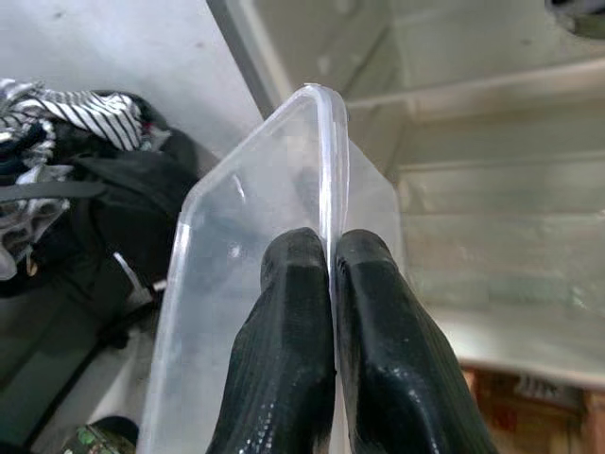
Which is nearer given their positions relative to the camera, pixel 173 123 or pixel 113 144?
pixel 113 144

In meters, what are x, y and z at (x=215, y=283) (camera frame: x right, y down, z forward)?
(-0.040, 0.027, 0.174)

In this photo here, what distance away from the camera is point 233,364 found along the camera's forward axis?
0.061 metres

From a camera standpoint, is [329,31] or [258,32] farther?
[329,31]

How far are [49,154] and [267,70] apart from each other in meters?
0.626

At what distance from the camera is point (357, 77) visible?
1.513 feet

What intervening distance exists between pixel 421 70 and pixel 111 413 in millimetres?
1119

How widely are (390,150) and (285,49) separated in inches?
11.05

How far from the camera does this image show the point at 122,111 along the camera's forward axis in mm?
886

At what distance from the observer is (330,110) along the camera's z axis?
10.5 centimetres

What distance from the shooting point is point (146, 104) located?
1022 millimetres

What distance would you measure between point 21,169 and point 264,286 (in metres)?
0.822

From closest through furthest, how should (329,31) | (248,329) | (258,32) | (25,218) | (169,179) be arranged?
(248,329) → (258,32) → (329,31) → (25,218) → (169,179)

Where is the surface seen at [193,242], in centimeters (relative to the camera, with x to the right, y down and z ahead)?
(-5.0, 0.9, 17.5)

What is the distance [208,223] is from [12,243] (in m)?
0.690

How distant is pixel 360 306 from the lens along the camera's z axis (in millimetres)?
66

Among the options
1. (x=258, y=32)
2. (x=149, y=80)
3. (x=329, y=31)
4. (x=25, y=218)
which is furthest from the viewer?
(x=149, y=80)

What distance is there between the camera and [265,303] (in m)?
0.067

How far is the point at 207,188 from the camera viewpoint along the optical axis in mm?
164

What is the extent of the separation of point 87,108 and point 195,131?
0.271 metres

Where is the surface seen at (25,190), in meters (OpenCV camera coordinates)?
(-0.470, -0.056, 0.642)

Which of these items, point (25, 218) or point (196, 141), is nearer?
point (25, 218)

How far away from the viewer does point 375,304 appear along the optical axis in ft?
0.213
